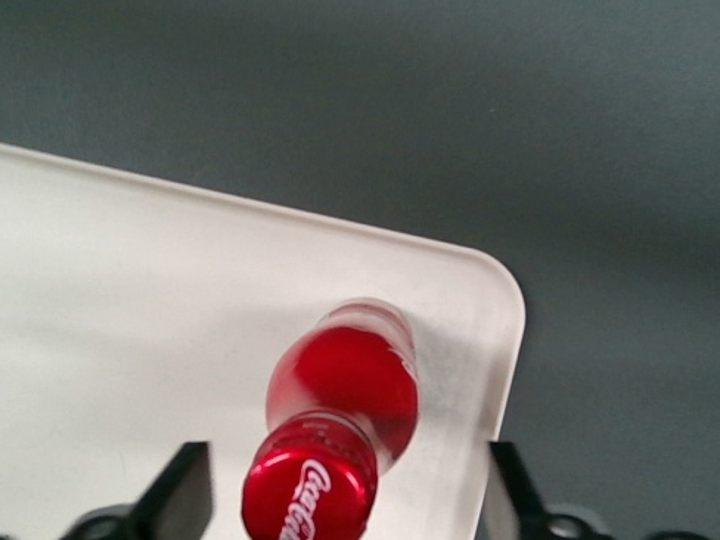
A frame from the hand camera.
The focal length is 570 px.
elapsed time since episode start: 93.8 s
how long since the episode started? 93.8 s
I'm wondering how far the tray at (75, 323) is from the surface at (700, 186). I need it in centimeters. 33.6 cm
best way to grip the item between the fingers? Around its sides, with a gentle squeeze
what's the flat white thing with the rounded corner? A tray
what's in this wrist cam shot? A Coca-Cola bottle with a red cap stands near the corner of a white tray on a dark grey surface, with black gripper fingers at the bottom edge.
